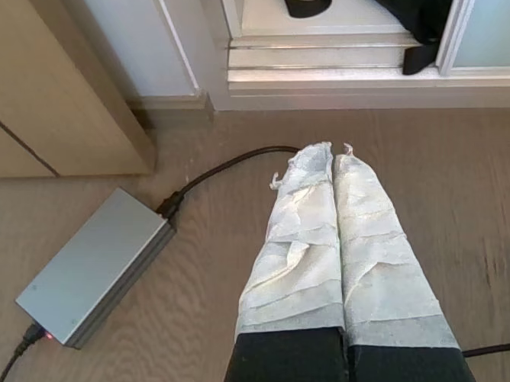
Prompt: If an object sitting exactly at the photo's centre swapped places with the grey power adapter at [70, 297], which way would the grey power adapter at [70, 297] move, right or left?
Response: Right.

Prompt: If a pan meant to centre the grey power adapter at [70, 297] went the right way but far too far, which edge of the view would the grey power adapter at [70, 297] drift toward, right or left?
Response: Right.

